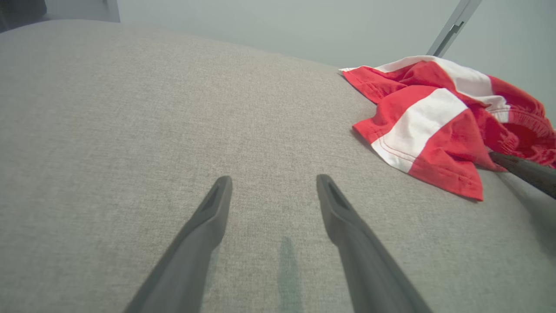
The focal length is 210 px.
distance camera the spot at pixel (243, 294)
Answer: Approximately 0.114 meters.
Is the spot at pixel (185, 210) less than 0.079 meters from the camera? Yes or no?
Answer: No.
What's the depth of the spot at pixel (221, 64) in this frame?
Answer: Approximately 0.277 meters.
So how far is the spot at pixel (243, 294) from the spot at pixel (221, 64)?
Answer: Approximately 0.257 meters.
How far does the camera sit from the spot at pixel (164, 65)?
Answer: Approximately 0.243 meters.
